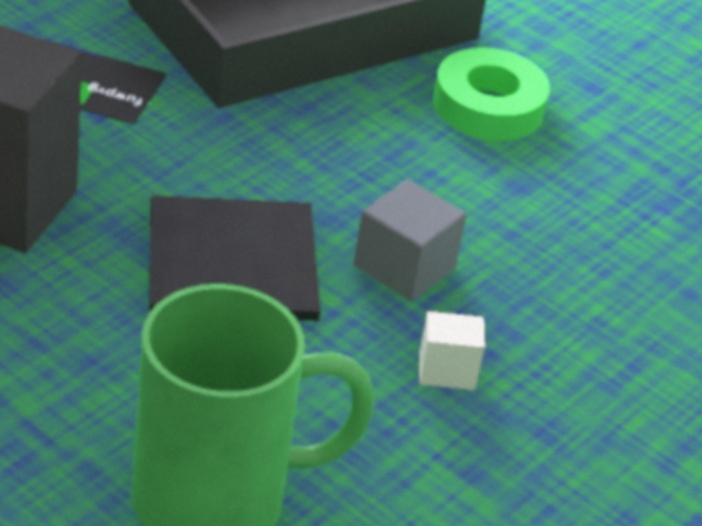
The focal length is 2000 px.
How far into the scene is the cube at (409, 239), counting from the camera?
1025 mm.
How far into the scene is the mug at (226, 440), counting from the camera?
854 mm.
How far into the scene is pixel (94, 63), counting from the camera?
1171 mm.
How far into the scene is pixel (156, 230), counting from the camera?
1056 mm.
